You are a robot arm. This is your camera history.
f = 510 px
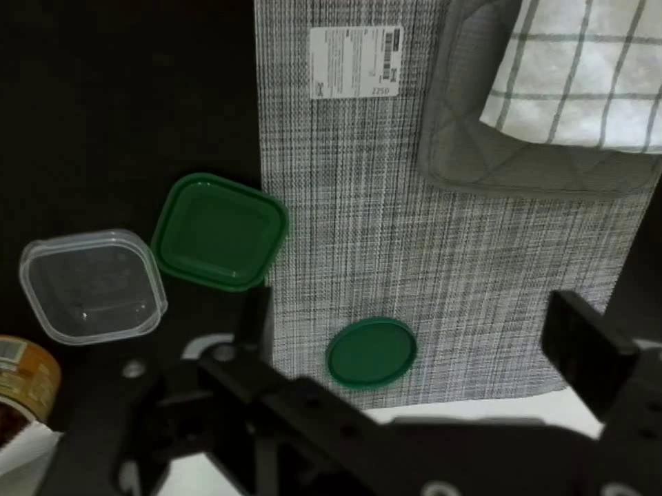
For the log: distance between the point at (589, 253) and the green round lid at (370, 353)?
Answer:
21.6 centimeters.
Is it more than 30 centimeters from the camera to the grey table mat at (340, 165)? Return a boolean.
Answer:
True
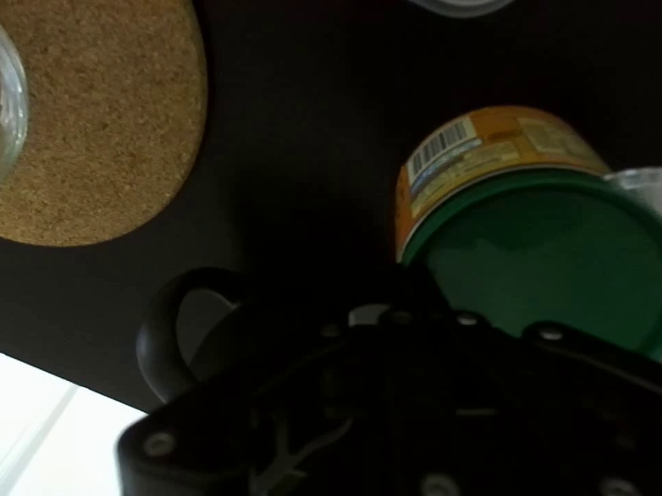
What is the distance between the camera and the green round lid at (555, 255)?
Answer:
15.8 centimeters.
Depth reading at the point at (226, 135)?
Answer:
22.3 centimeters.
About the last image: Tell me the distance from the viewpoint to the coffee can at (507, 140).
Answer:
17.2 centimeters.
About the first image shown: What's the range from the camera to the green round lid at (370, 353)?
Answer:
47.8 centimeters.
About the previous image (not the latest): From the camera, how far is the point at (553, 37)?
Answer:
31.3 centimeters.
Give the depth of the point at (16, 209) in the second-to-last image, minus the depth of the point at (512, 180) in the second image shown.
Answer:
19.2 centimeters.
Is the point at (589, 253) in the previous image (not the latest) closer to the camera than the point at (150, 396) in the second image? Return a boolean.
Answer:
False
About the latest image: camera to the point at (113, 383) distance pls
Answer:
32.4 centimeters.
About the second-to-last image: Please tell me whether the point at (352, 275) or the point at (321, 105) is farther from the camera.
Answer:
The point at (352, 275).
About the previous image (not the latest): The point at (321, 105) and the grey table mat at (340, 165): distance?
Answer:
4.7 centimeters.
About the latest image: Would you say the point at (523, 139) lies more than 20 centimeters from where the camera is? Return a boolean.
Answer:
False
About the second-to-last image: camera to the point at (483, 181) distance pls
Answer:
38.9 centimeters.
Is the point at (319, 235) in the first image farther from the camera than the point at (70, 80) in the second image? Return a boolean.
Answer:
True
